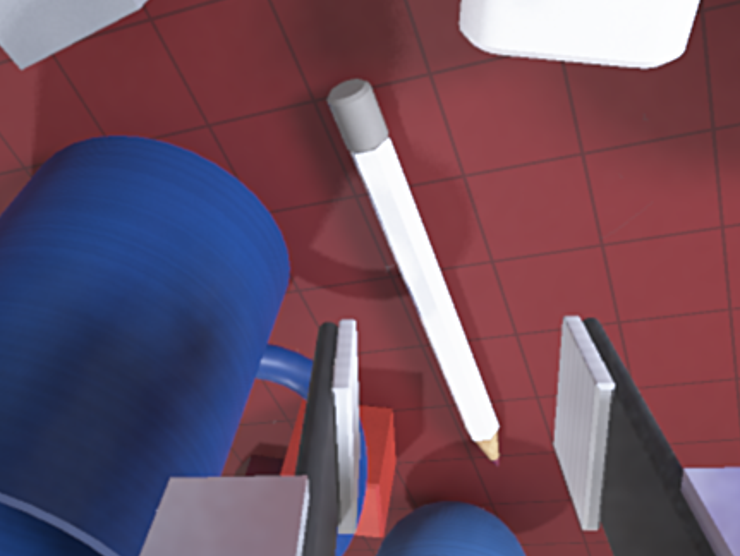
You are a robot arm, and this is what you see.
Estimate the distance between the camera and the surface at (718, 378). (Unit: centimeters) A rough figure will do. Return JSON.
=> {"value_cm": 23}
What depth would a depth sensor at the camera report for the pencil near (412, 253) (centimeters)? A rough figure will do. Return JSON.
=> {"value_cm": 20}
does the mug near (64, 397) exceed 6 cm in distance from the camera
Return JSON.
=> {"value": true}
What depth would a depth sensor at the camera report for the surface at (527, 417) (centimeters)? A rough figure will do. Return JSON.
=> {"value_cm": 26}
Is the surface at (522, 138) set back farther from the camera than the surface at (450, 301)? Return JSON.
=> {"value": false}
